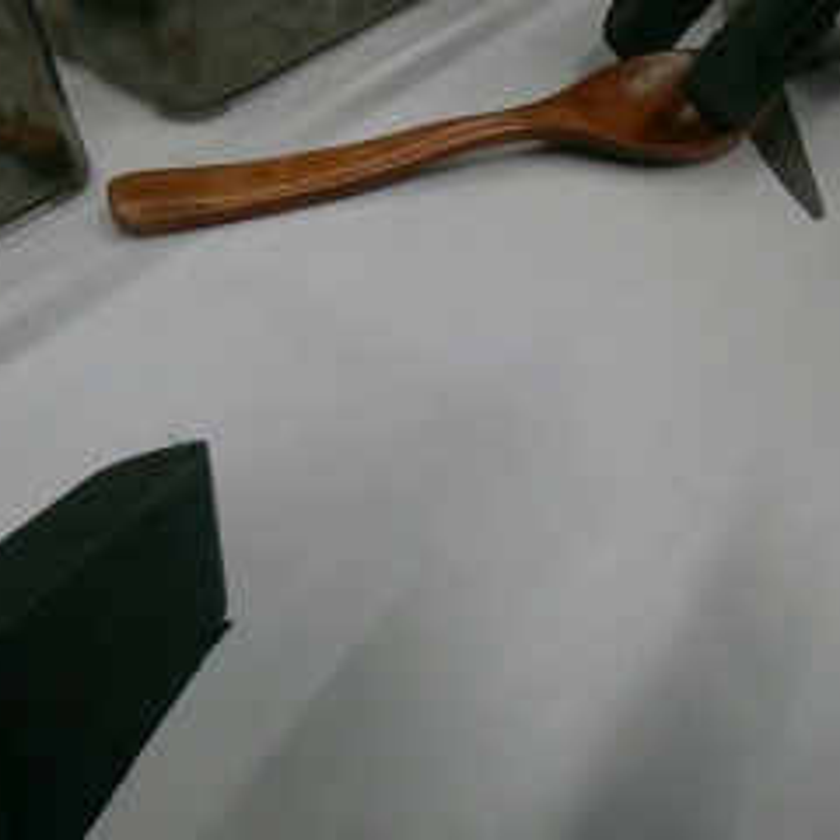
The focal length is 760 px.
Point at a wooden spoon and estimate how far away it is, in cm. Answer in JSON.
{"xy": [624, 113], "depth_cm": 20.5}
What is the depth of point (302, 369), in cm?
15.4
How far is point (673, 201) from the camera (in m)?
0.205
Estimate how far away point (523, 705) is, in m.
0.119
